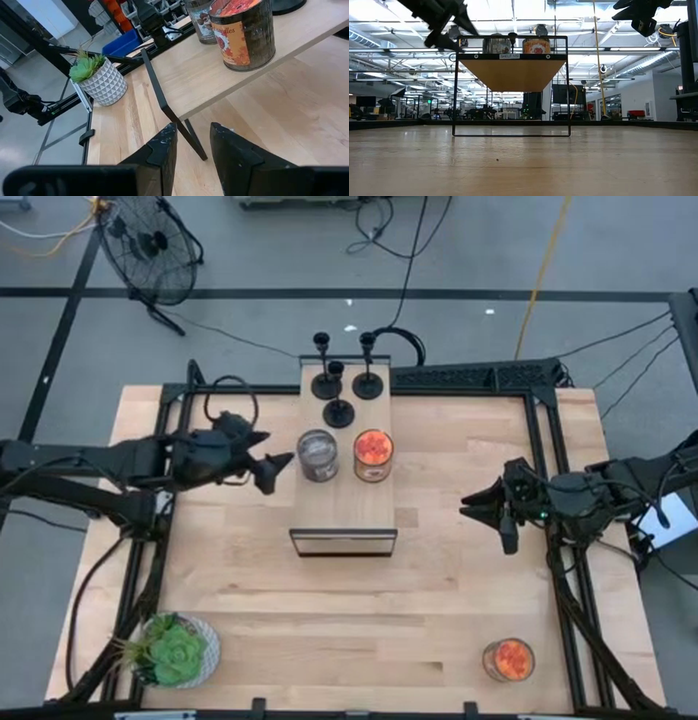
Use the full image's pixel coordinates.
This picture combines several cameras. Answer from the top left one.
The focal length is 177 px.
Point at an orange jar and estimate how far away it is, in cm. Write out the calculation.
Position in the image: (243, 32)
Opposite edges: (215, 37), (274, 32)
Apparent size = sqrt((274 - 215)^2 + (37 - 32)^2) = 59 px
Real size: about 7.4 cm
Depth = focal length * real size / apparent size = 177 * 7.4 / 59 = 22.2 cm
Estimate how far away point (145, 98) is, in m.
0.575
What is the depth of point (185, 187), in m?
0.335
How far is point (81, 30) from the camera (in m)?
4.747
